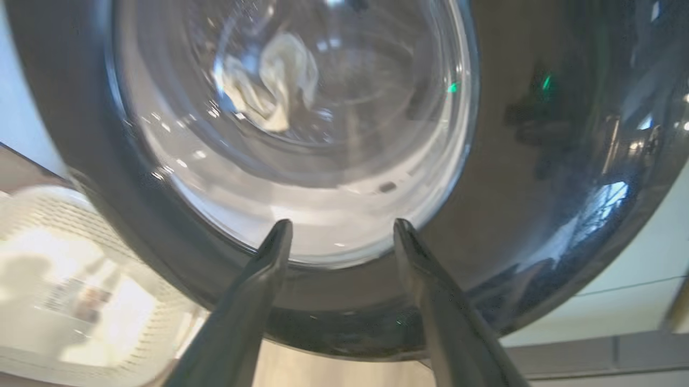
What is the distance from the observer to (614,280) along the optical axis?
46.1 cm

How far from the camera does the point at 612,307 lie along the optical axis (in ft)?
1.773

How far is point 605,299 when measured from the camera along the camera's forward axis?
1.720 ft

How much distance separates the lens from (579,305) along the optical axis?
54.5 centimetres

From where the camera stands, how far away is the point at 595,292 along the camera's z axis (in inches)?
20.36

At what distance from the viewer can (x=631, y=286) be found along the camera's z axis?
0.476 meters

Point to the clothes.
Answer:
[280,81]
